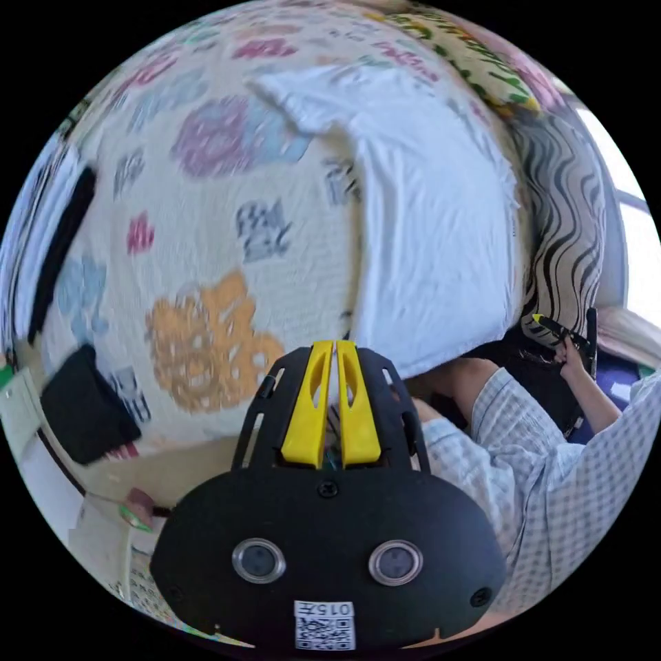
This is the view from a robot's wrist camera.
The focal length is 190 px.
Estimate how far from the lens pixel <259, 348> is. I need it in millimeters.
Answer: Roughly 236 millimeters.
